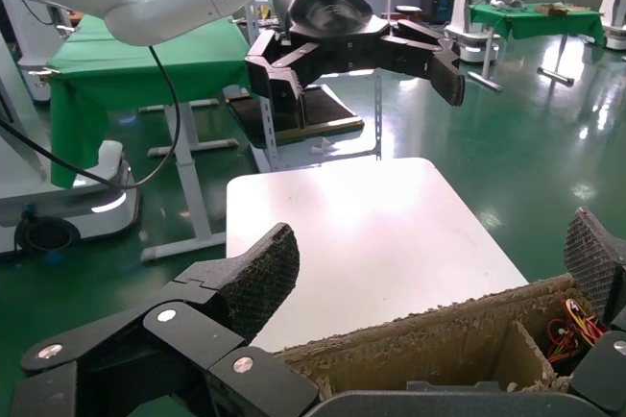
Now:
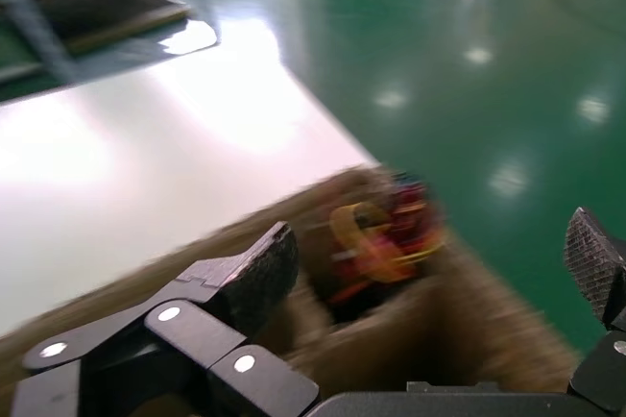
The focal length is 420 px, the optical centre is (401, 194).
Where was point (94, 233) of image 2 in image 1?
[313, 280]
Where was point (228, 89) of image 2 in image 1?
[411, 194]
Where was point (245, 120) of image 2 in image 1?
[424, 220]
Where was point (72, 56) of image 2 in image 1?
[276, 143]
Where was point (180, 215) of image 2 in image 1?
[374, 282]
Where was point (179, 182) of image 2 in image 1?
[374, 256]
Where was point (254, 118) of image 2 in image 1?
[431, 220]
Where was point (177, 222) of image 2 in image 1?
[372, 286]
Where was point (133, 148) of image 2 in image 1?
[341, 223]
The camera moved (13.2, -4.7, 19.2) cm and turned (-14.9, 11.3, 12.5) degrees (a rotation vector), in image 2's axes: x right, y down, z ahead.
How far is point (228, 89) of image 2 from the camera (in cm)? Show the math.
Same point in image 1: (411, 194)
Lens distortion: small
Without the rotation = (411, 194) rotated by (14.9, -11.3, -12.5) degrees = (314, 89)
Shift in x = 314 - 228 = 86 px
Pixels from centre = 314 - 401 = -87 px
Depth = (focal length * move right - pixels from centre * move ahead) / shift = (420 * 13.2 - (-87) * 19.2) / 86 = (5544 - (-1670.4)) / 86 = 7214.4 / 86 = 83.9 cm
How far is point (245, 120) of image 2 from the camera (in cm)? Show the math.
Same point in image 1: (424, 220)
Lens distortion: small
Without the rotation = (424, 220) rotated by (14.9, -11.3, -12.5) degrees = (334, 113)
Shift in x = 334 - 245 = 89 px
Pixels from centre = 334 - 401 = -67 px
Depth = (focal length * move right - pixels from centre * move ahead) / shift = (420 * 13.2 - (-67) * 19.2) / 89 = (5544 - (-1286.4)) / 89 = 6830.4 / 89 = 76.7 cm
